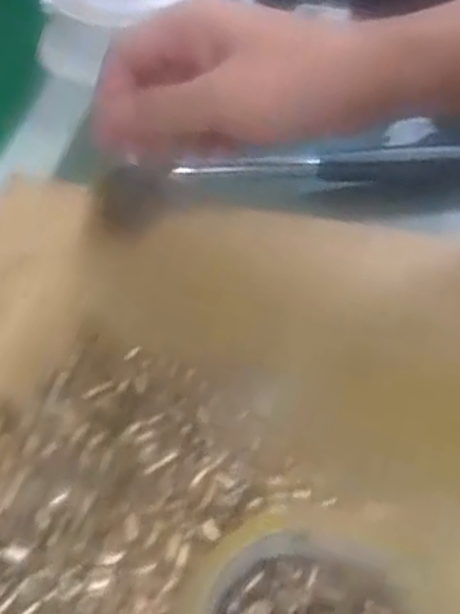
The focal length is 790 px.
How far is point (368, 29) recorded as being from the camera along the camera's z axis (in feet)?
1.073

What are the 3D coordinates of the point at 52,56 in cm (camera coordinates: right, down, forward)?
(-12.3, -17.4, 53.3)

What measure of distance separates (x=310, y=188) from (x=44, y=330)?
16.5 cm

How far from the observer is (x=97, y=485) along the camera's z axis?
34.7 centimetres

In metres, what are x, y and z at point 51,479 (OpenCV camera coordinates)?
(-0.077, 0.073, 0.349)

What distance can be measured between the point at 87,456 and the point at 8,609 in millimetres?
66

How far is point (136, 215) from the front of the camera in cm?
43.0

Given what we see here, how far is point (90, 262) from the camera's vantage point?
421 millimetres

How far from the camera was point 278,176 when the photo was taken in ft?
1.452

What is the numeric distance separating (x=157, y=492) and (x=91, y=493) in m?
0.028

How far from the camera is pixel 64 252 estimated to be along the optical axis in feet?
1.384

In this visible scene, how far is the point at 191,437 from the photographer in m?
0.360

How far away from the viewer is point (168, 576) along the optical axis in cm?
32.9

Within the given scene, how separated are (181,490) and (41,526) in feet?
0.197

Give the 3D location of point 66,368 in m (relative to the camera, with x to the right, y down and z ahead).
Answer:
(-0.079, 0.028, 0.383)

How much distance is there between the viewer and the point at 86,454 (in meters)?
0.354
